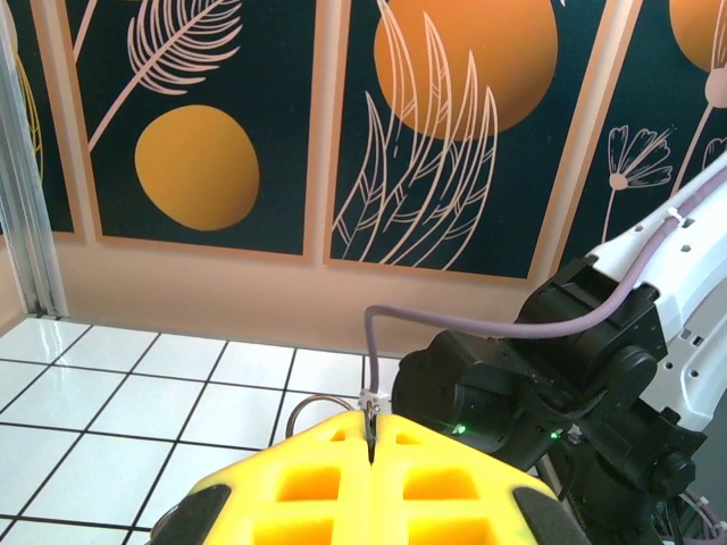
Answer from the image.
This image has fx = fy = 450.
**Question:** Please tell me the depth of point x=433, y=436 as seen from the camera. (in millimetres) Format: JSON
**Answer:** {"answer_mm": 80}

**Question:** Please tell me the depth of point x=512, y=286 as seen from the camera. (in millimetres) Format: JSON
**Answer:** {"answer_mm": 709}

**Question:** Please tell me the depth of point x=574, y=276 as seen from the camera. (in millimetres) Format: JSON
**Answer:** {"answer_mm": 316}

